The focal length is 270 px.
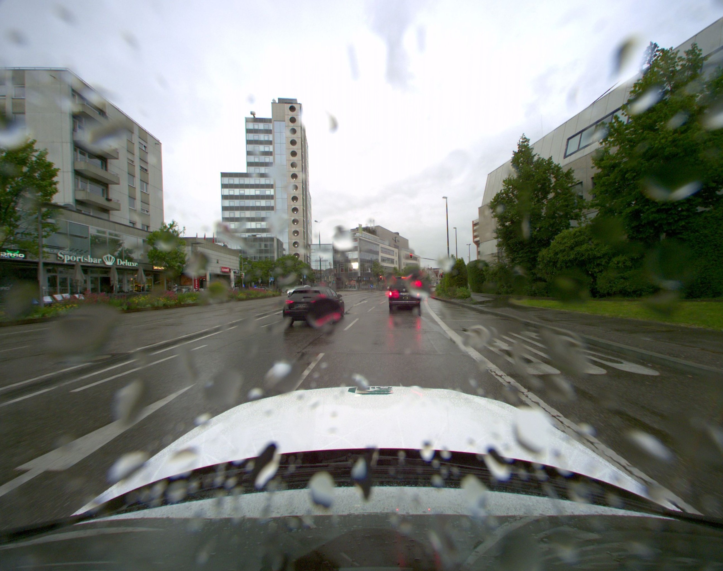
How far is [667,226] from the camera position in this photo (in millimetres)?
13008

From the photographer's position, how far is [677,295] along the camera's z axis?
12623mm

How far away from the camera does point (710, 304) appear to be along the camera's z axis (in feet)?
30.0

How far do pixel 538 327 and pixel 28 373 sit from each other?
487 inches

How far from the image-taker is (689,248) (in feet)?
40.1

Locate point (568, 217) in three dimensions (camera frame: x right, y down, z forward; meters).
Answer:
(13.90, -4.54, 18.66)

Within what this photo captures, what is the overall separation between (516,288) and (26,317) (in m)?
30.4

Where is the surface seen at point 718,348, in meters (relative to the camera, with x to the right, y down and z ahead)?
(7.16, 1.30, 5.51)

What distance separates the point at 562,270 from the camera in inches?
712

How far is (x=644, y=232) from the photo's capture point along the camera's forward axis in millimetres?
14032

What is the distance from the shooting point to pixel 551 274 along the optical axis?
19201 mm

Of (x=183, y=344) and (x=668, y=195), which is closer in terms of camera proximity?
(x=183, y=344)

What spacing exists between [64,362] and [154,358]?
170 cm

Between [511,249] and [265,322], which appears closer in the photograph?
[265,322]

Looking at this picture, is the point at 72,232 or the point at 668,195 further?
the point at 72,232

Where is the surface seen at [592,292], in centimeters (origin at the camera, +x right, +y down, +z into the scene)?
(1452, 53, 1739)

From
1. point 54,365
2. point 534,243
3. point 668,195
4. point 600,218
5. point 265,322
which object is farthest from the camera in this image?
point 534,243

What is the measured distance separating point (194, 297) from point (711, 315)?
27.1 metres

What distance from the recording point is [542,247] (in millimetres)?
20625

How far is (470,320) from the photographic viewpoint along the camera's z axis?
10.8 metres

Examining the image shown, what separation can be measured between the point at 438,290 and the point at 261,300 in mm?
19169

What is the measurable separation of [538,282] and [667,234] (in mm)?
7617

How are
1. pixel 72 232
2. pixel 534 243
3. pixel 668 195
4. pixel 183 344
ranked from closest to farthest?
pixel 183 344 < pixel 668 195 < pixel 534 243 < pixel 72 232
